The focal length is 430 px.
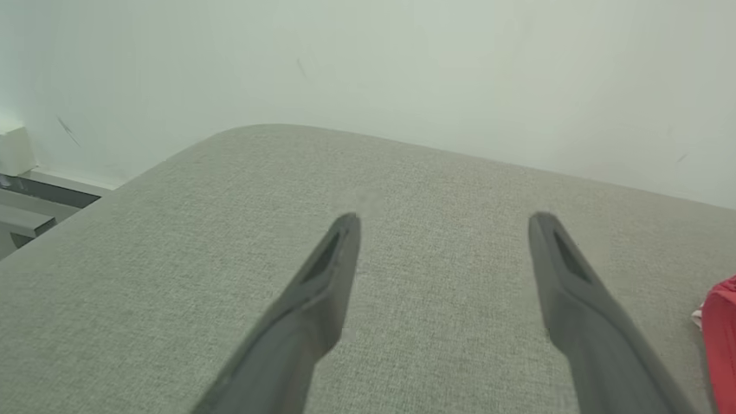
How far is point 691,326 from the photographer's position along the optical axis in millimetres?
245

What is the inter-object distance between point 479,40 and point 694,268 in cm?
39.8

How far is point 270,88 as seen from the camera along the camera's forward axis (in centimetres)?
68.8

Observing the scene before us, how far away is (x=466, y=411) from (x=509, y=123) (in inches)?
18.92

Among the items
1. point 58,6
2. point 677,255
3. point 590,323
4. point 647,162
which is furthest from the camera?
point 58,6

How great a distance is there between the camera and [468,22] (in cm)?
55.2

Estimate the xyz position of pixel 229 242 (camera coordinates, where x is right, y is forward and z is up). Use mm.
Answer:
(-97, 319, -25)

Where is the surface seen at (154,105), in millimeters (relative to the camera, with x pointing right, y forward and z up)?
(-358, 767, 174)

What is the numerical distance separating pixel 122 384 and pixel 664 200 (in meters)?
0.474

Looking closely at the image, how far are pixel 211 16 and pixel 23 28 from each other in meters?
0.362

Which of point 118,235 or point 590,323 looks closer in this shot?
point 590,323

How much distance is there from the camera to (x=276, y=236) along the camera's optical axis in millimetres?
324

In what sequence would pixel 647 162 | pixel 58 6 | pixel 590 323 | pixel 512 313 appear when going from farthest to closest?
pixel 58 6
pixel 647 162
pixel 512 313
pixel 590 323

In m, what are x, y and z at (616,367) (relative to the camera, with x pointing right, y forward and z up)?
(0.040, 0.064, -0.026)

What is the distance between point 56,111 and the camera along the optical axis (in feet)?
2.747

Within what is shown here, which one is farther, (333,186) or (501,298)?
(333,186)

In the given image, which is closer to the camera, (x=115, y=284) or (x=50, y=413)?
(x=50, y=413)

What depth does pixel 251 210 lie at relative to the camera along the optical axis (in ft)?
1.162

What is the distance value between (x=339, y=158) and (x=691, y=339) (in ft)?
1.094

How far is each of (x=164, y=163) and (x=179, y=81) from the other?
342 mm

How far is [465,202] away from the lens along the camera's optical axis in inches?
14.34

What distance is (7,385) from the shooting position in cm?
22.8

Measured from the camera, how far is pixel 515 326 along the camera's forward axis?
24.8cm
